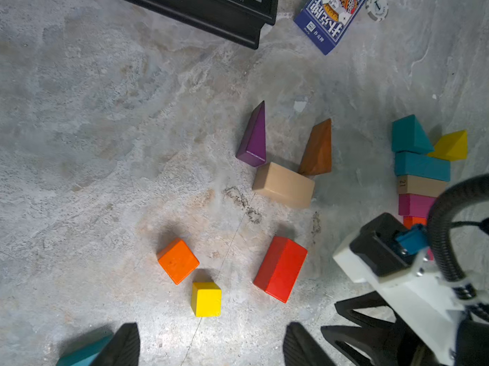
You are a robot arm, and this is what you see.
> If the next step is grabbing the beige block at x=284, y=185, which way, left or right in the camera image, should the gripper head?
right
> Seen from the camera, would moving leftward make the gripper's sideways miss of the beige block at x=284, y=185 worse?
yes
